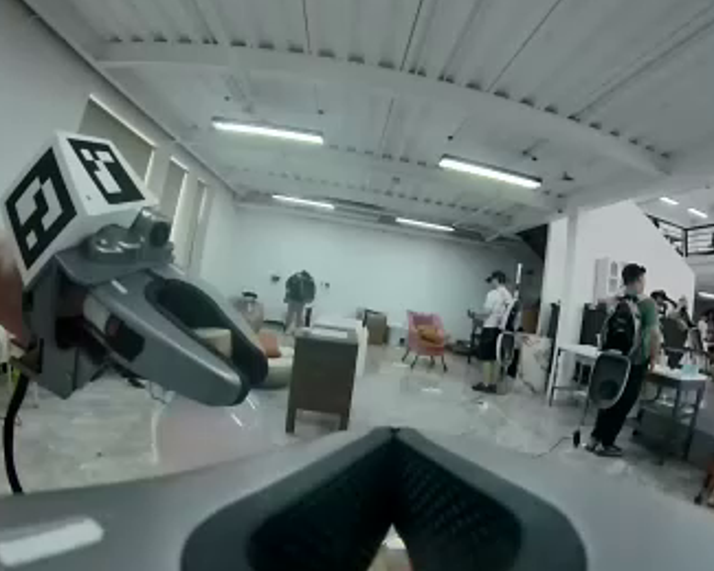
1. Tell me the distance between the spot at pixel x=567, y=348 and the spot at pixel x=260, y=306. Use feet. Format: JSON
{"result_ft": 14.1}
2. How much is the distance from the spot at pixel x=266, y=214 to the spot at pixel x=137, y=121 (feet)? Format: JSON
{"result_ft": 8.1}
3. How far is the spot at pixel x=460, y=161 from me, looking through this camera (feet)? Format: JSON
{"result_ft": 10.2}
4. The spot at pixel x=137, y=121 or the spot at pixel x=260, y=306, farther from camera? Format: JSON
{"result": "spot at pixel x=260, y=306"}
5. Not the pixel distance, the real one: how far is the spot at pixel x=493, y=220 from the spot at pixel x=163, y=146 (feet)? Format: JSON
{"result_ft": 16.4}
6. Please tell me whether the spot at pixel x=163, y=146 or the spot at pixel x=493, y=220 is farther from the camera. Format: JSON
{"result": "spot at pixel x=493, y=220"}
